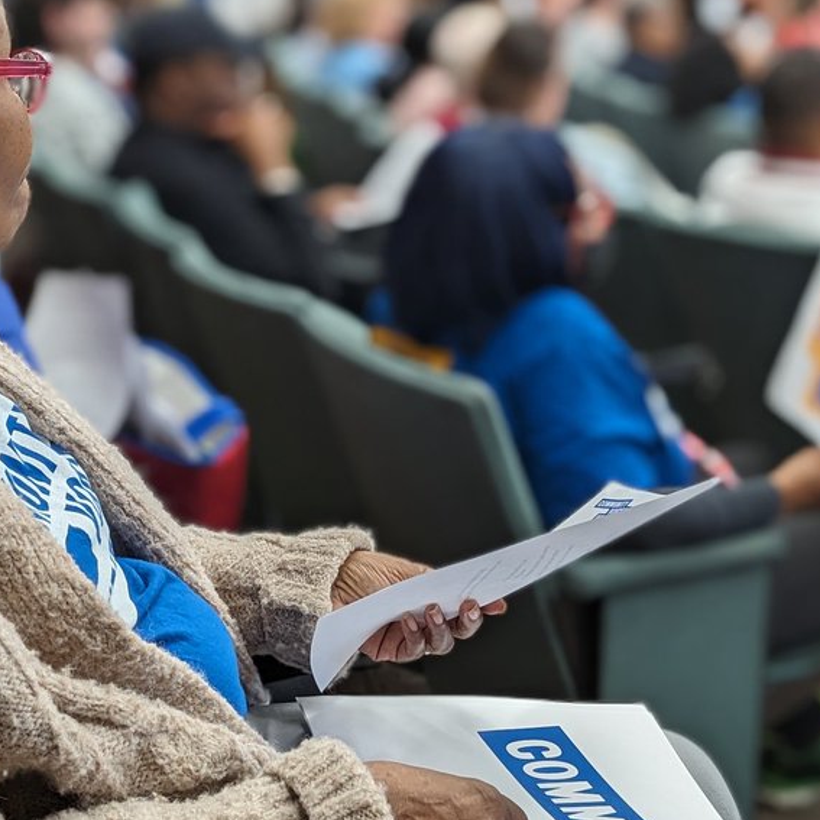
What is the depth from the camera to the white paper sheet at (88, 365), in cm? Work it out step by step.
Edge pixels: (115, 275), (108, 441)
True span across the view ≈ 20.6 cm
Span in pixels = √((115 − 108)² + (441 − 275)²) = 166 px
Focal length ≈ 1740 px
Depth = focal length × true span ÷ span in pixels = 1740 × 20.6 ÷ 166 = 215.9 cm
